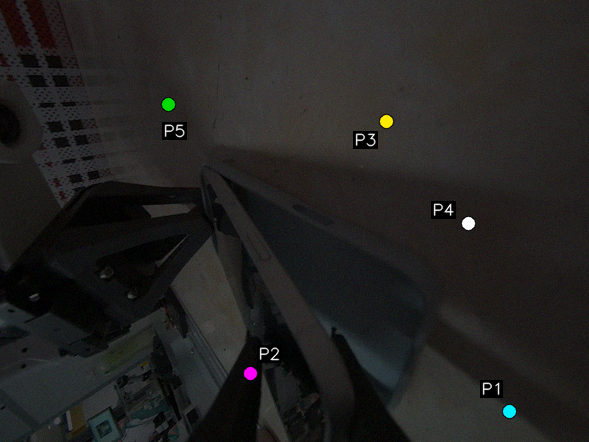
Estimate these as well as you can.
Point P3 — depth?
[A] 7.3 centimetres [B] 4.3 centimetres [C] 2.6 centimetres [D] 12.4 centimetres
[A] 7.3 centimetres
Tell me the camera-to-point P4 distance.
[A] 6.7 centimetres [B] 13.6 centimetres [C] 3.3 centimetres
[A] 6.7 centimetres
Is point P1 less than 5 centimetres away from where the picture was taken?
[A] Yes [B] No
[B] No
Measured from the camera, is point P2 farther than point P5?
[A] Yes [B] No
[B] No
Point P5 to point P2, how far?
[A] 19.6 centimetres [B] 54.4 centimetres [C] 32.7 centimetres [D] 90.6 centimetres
[A] 19.6 centimetres
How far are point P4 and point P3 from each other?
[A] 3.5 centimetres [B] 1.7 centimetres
[A] 3.5 centimetres
